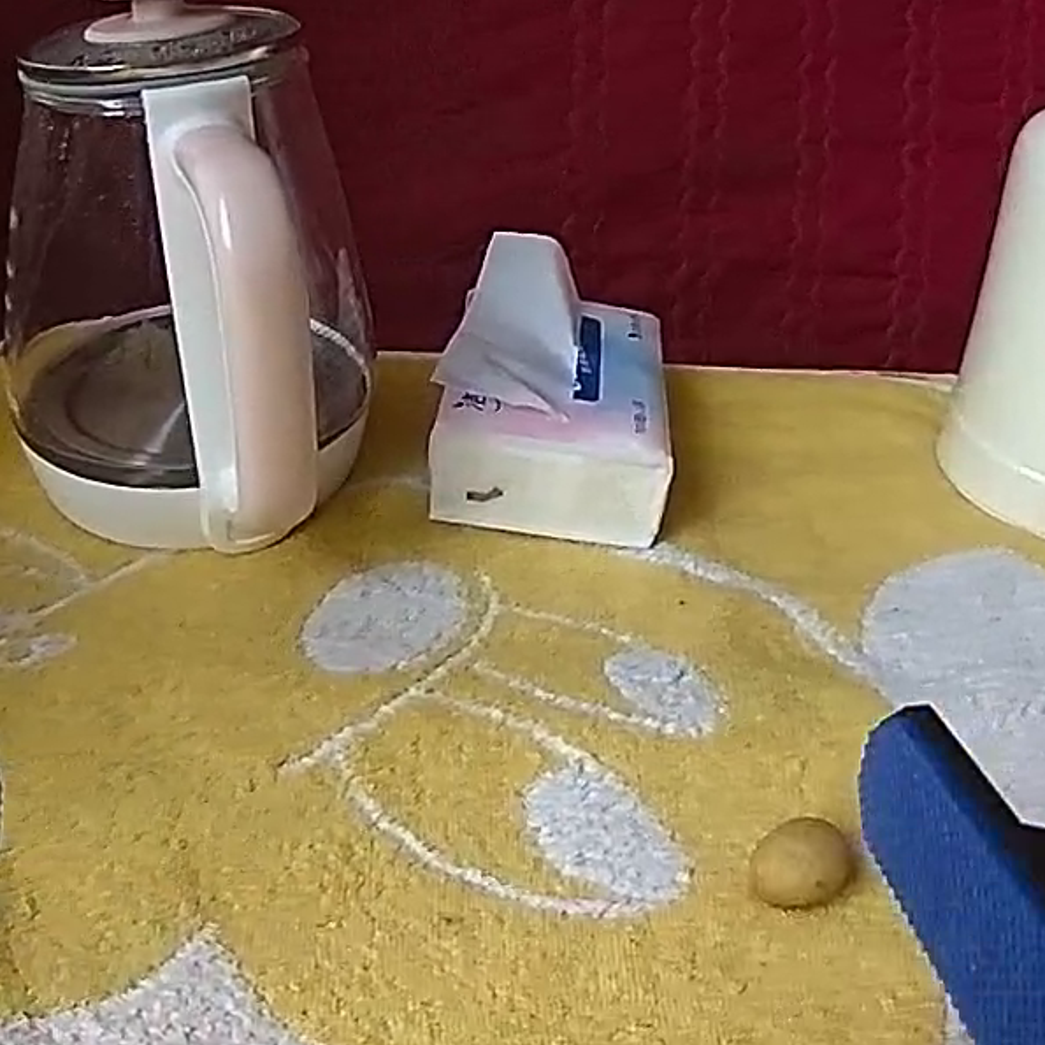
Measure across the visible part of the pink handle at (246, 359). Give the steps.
True size: about 13.9 cm
Opposite edges: (230, 125), (259, 544)
Size in the image = sqrt((259 - 230)^2 + (544 - 125)^2) = 420 px
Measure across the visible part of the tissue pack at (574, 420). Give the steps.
True size: about 8.8 cm
Opposite edges: (439, 403), (667, 433)
Size in the image = sqrt((667 - 439)^2 + (433 - 403)^2) = 230 px
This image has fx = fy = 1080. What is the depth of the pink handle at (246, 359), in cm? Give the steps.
Depth = focal length * true size / size in the image = 1080 * 13.9 / 420 = 35.7 cm
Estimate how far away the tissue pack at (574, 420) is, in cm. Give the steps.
Depth = focal length * true size / size in the image = 1080 * 8.8 / 230 = 41.3 cm
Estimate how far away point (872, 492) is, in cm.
46.0
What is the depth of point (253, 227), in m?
0.305
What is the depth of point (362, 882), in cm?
27.5
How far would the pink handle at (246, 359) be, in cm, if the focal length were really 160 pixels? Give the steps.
Depth = focal length * true size / size in the image = 160 * 13.9 / 420 = 5.3 cm
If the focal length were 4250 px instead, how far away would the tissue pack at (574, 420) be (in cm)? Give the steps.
Depth = focal length * true size / size in the image = 4250 * 8.8 / 230 = 162.6 cm
